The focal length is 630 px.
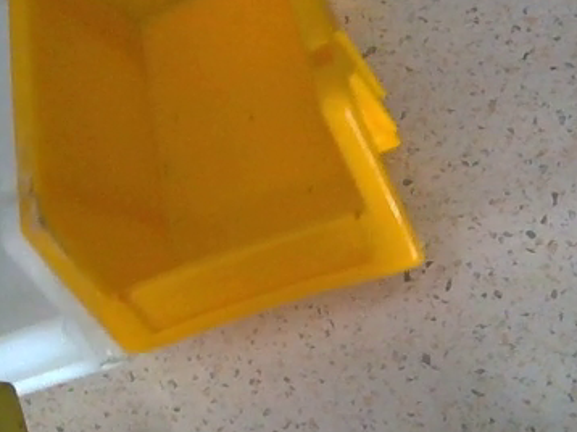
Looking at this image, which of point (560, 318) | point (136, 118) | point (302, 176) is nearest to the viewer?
point (560, 318)

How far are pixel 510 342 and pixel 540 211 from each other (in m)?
0.05

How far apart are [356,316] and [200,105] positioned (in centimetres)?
12.1

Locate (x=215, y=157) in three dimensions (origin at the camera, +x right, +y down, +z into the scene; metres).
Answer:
(-0.032, -0.026, 0.282)

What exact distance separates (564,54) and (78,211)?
0.19 metres

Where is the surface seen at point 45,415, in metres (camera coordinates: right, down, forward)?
(-0.112, 0.091, 0.301)

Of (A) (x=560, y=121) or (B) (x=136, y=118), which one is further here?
(B) (x=136, y=118)

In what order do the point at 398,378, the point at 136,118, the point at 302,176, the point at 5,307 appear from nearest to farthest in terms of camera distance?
the point at 398,378 < the point at 302,176 < the point at 136,118 < the point at 5,307

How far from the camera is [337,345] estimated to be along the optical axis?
24.7 centimetres

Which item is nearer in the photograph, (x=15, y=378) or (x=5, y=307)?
(x=15, y=378)

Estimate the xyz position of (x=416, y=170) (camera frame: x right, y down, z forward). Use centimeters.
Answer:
(5.1, -1.8, 24.7)

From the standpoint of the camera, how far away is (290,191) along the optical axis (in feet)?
0.87

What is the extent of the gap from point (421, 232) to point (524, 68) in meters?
0.07

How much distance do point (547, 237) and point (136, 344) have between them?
154 mm

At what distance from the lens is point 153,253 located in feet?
0.87

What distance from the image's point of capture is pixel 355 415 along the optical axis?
23.8 cm

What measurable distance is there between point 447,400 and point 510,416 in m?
0.02

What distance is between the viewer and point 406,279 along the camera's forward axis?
0.787 ft

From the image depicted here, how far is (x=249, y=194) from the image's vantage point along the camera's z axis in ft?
0.89

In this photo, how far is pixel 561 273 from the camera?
0.22 m

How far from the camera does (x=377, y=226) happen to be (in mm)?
198

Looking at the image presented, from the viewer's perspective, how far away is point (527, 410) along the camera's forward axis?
0.698 ft
